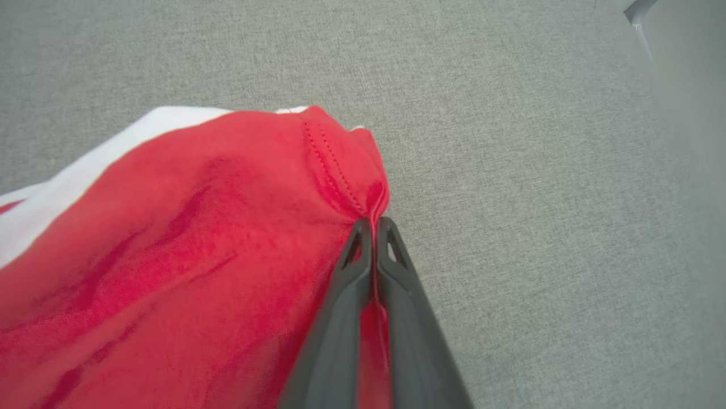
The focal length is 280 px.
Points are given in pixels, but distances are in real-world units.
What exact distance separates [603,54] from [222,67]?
28.4 centimetres

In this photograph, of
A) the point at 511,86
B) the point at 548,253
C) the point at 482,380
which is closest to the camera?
the point at 482,380

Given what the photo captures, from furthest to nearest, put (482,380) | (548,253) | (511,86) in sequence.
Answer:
(511,86), (548,253), (482,380)

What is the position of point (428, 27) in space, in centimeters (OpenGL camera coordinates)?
(4.6, 12.2, -19.4)

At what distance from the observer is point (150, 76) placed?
6.13 inches

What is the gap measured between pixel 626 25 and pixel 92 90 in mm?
404

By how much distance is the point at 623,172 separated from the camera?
18.8 cm

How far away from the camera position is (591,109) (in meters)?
0.197

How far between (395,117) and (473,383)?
15.2 cm

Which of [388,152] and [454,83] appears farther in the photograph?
[454,83]

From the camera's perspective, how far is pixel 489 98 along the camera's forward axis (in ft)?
0.604

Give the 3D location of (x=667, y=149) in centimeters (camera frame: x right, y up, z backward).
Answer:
(23.0, 4.0, -20.0)

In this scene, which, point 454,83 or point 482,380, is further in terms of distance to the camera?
point 454,83

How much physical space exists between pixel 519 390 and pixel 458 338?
1.76 inches

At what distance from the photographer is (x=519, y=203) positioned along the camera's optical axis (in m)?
0.169

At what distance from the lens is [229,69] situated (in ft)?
0.535

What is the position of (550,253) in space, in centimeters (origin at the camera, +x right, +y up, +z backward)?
(11.2, -3.0, -16.5)

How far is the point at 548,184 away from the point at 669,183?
0.106 meters

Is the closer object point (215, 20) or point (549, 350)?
point (549, 350)

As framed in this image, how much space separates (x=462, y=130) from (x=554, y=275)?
0.335 ft

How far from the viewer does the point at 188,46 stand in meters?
0.165

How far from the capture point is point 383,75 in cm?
17.6

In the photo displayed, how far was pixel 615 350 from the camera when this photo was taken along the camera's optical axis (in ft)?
0.521
